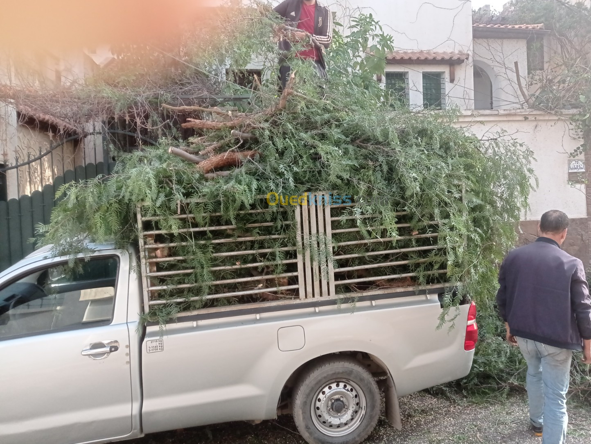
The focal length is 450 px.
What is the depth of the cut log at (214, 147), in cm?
348.8
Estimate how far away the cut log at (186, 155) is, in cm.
331.8
